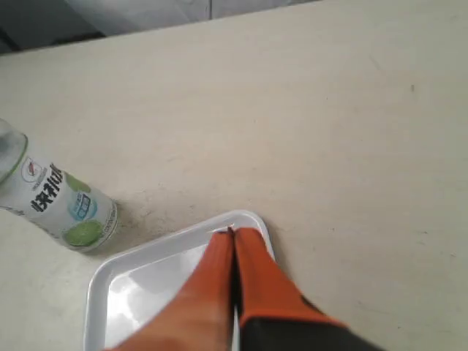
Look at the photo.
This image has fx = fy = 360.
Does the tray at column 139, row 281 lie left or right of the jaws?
left
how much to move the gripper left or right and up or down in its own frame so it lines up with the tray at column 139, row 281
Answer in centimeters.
9.2 to the left / 16.4 down
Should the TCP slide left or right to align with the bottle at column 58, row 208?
left
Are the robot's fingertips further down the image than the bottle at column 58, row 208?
Yes.
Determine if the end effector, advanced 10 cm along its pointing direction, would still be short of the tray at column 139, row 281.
Yes.
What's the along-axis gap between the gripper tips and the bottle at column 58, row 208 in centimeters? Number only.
20.5
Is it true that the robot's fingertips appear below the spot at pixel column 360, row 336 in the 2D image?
No.
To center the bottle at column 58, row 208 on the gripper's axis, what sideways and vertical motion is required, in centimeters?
16.4 to the left / 8.8 down
